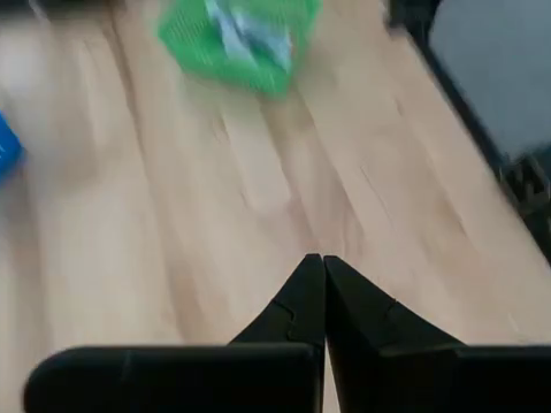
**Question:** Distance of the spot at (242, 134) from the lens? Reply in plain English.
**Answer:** From the lens, the spot at (242, 134) is about 15.8 in away.

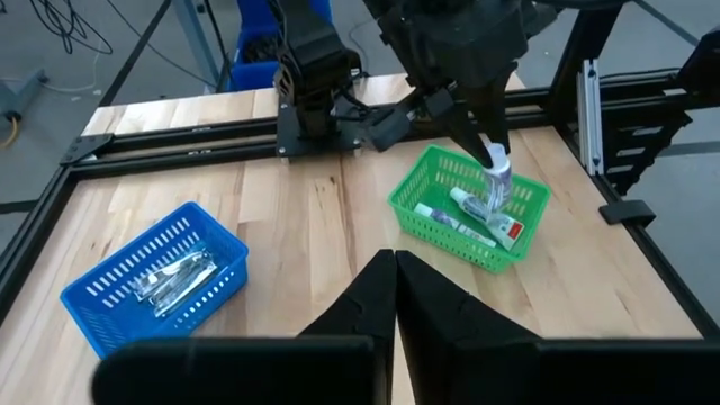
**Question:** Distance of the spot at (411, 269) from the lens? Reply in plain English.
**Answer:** From the lens, the spot at (411, 269) is about 3.5 in away.

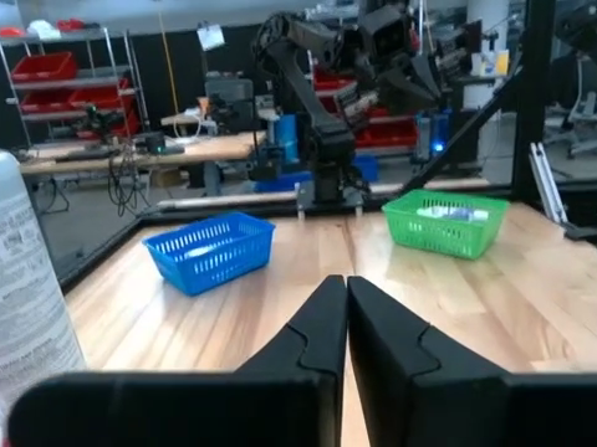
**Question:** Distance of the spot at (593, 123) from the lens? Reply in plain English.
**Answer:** From the lens, the spot at (593, 123) is about 173.8 in away.

